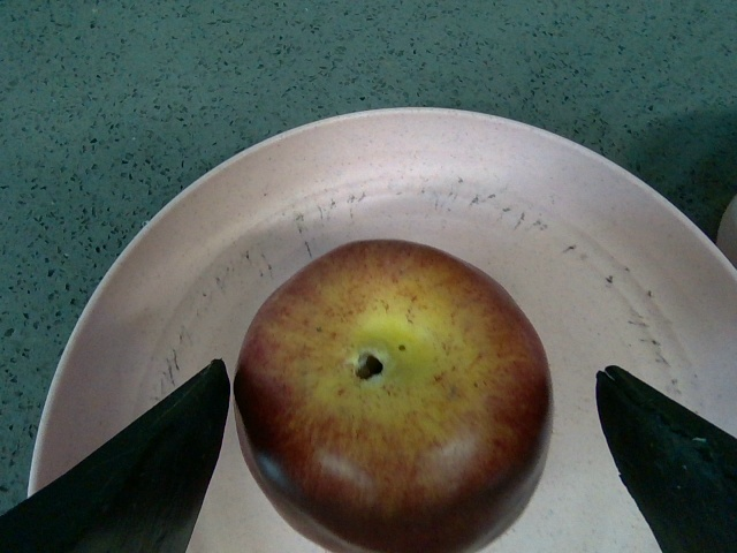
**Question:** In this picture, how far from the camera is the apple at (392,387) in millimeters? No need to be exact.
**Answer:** approx. 85 mm

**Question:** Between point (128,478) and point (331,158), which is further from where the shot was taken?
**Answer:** point (331,158)

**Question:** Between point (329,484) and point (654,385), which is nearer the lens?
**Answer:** point (329,484)

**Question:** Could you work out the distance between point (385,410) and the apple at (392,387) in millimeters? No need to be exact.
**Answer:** approx. 4 mm

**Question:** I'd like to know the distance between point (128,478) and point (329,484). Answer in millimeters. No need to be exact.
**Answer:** approx. 32 mm

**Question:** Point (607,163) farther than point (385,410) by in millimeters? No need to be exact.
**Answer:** approx. 76 mm

